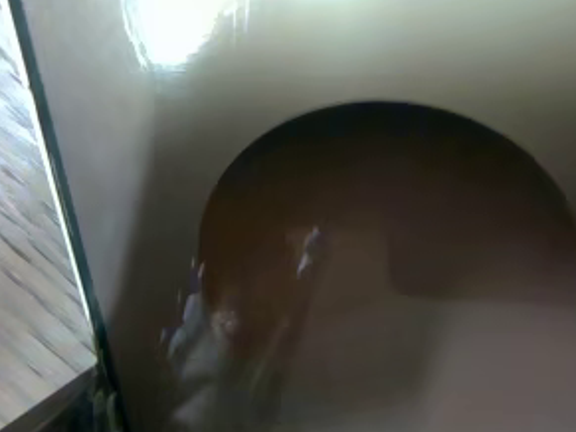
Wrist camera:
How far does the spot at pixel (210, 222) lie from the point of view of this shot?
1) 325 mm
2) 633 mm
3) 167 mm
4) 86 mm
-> 4) 86 mm
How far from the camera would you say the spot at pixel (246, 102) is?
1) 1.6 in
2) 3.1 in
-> 2) 3.1 in
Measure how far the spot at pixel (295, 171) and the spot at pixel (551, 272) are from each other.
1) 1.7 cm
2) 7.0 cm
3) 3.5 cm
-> 3) 3.5 cm
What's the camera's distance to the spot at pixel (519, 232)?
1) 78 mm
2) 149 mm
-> 1) 78 mm
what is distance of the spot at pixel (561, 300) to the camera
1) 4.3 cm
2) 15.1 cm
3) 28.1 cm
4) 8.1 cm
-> 4) 8.1 cm
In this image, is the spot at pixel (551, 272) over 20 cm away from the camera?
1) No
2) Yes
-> 1) No
